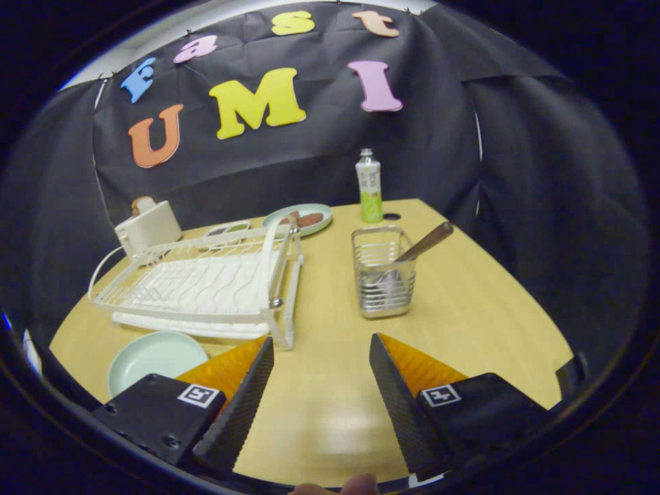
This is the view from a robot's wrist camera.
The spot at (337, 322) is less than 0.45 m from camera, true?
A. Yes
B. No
A.
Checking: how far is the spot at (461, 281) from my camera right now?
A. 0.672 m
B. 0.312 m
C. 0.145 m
B.
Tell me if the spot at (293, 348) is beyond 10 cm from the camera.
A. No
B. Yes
B.
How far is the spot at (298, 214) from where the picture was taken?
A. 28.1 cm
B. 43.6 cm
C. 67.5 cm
C.
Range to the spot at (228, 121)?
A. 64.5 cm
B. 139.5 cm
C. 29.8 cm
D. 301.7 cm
A.
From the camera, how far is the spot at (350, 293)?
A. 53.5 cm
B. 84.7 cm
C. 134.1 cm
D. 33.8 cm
D.
